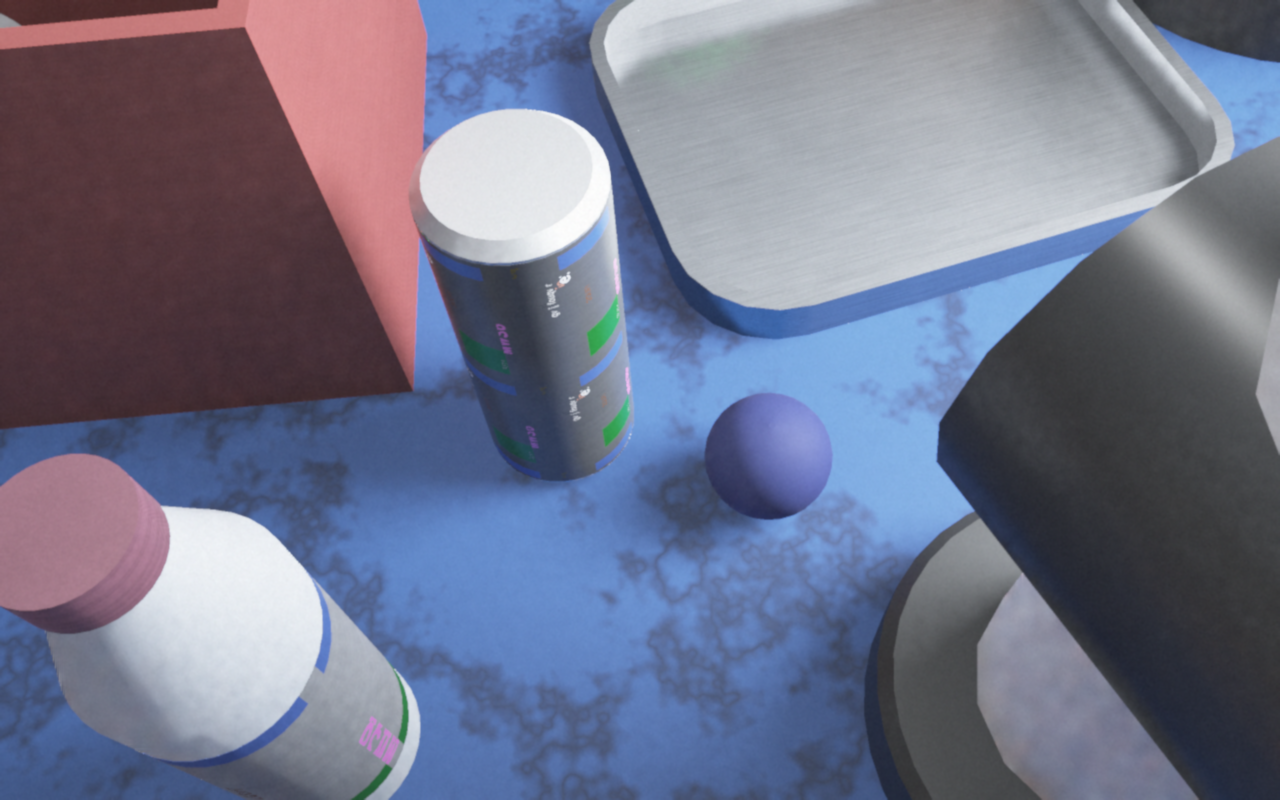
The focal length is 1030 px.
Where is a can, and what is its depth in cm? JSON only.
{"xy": [531, 285], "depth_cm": 26.5}
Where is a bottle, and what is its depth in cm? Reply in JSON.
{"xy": [200, 639], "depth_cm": 20.4}
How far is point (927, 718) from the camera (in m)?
0.288
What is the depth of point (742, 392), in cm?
38.4
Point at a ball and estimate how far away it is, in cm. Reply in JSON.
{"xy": [768, 456], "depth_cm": 32.5}
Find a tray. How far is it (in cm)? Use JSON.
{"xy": [890, 144], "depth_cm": 43.9}
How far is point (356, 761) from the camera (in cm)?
28.0
